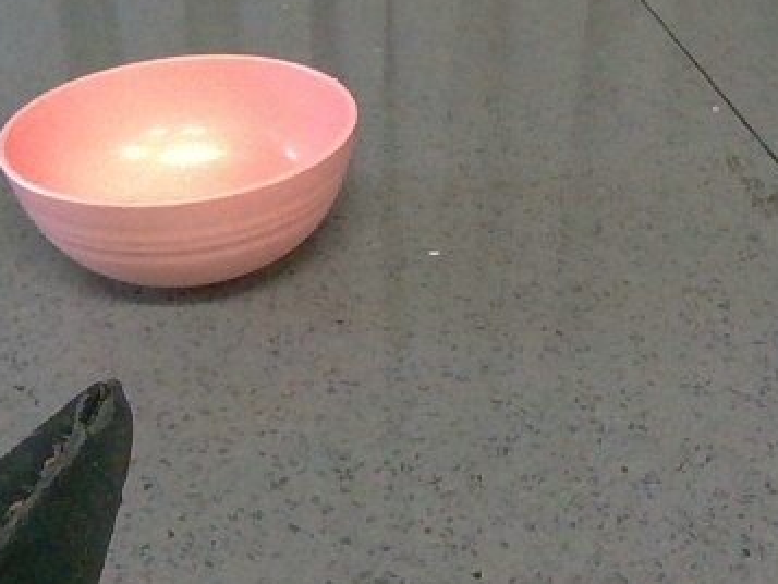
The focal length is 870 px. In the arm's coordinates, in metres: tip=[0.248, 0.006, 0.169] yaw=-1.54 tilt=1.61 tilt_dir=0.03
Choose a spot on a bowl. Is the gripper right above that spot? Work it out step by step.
Bowl: pixel (179, 168)
Where the gripper would land: below the image
Gap right in the image: about -0.106 m
Gap up in the image: about 0.274 m
Image right, in the arm's axes = (cos(yaw), sin(yaw)) = (cos(-1.54), sin(-1.54)) = (0.031, -1.000)
Image up, in the arm's axes = (-sin(yaw), cos(yaw)) = (1.000, 0.031)
Move = gap right * image right + gap up * image up = -0.106 * (0.031, -1.000) + 0.274 * (1.000, 0.031) = (0.271, 0.114) m
New position = tip + move = (0.248, 0.006) + (0.271, 0.114) = (0.519, 0.120) m
Distance to move = sqrt(0.271^2 + 0.114^2) = 0.294 m
Lined up (within 0.02 m)? 0.294 >= 0.02, so no
